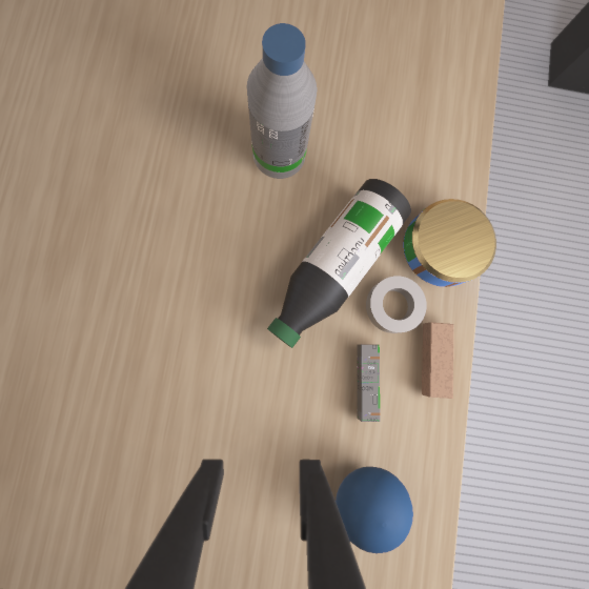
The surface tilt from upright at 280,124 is 1°.
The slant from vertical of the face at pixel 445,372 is 90°.
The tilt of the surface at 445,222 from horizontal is 0°.
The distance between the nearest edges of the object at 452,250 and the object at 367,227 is 8 mm.
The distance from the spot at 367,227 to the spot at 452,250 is 92 mm.
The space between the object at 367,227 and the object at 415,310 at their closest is 17 mm.
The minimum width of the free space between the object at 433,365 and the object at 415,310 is 8 mm.
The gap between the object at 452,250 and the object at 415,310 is 12 mm.
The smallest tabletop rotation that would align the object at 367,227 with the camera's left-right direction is 53°.
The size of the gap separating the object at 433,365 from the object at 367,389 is 47 mm.
